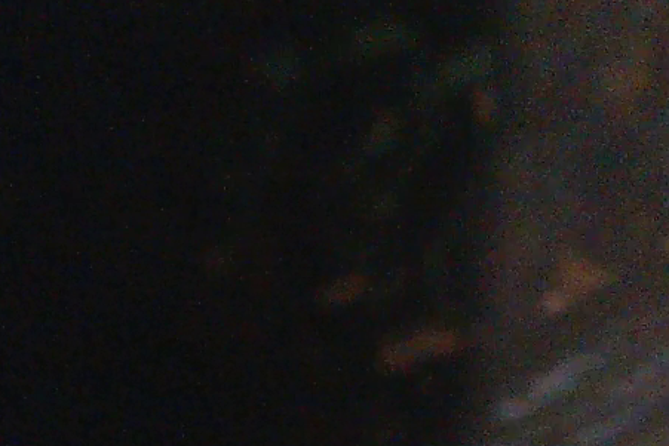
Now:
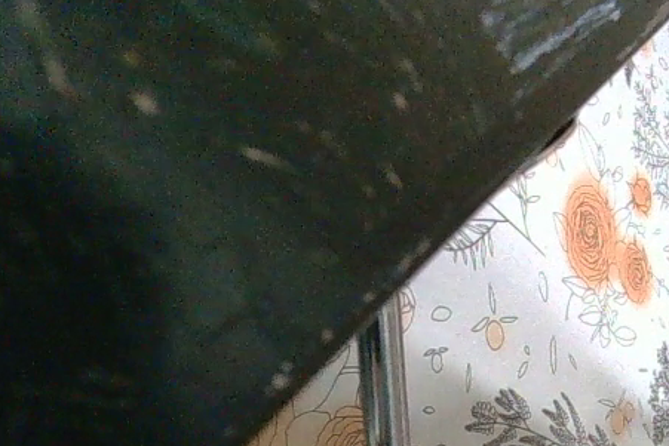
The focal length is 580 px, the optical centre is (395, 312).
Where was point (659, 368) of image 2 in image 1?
out of view
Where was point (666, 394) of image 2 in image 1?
out of view
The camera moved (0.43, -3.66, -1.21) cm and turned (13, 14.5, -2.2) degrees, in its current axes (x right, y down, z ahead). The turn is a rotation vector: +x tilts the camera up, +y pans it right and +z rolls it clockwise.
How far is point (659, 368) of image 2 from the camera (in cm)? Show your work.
In image 1: out of view, so can't triangulate
Depth ≈ 27.1 cm
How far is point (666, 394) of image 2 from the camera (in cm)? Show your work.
In image 1: out of view, so can't triangulate
Depth ≈ 27.5 cm
